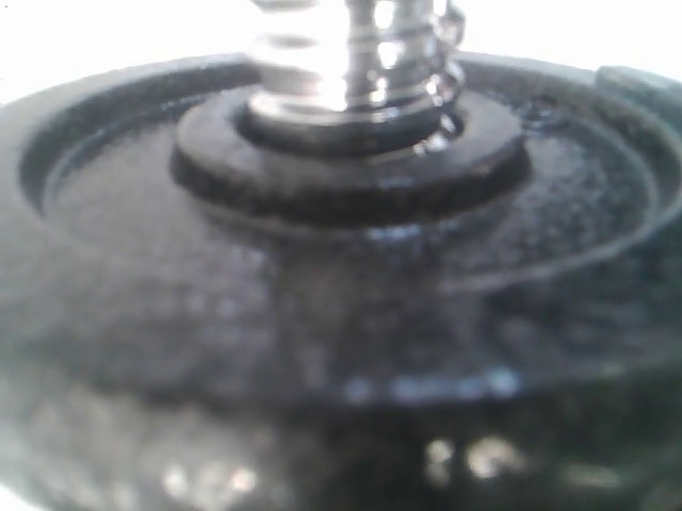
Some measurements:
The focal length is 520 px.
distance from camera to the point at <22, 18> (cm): 18.8
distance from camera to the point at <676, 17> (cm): 31.0
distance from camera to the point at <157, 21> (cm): 20.6
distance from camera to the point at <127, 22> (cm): 20.1
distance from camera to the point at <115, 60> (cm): 19.8
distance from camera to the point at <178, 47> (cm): 20.8
